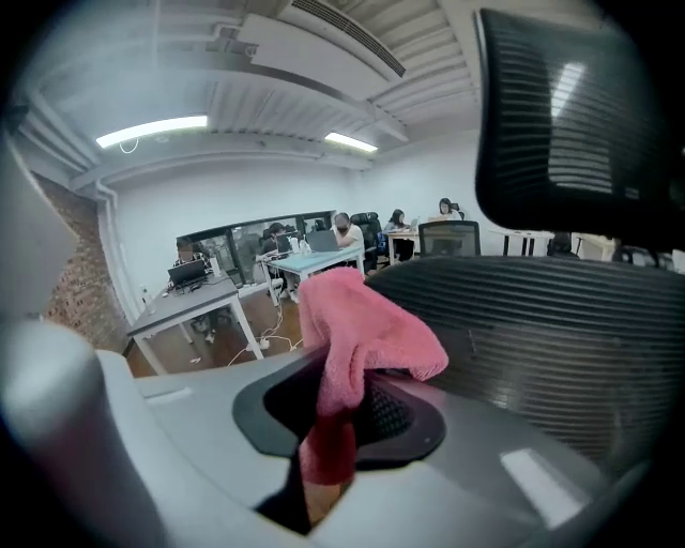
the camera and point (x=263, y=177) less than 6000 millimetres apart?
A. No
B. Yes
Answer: B
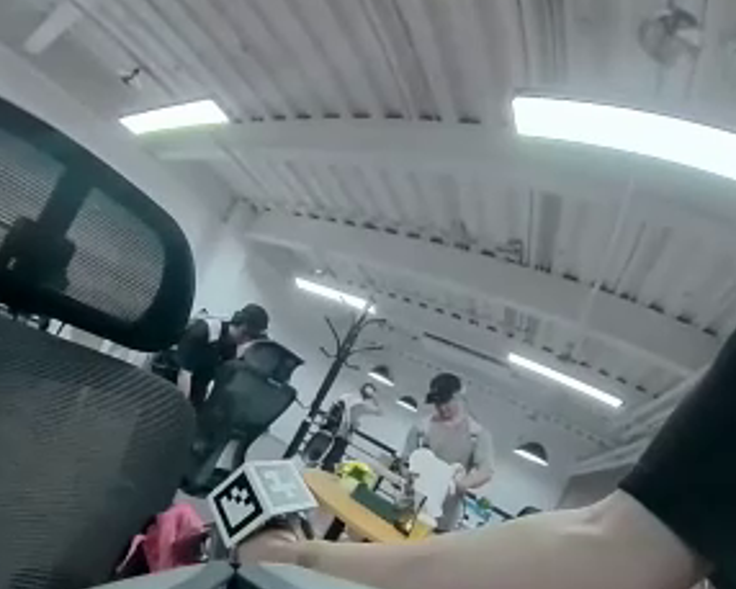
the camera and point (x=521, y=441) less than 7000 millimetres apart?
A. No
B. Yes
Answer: B
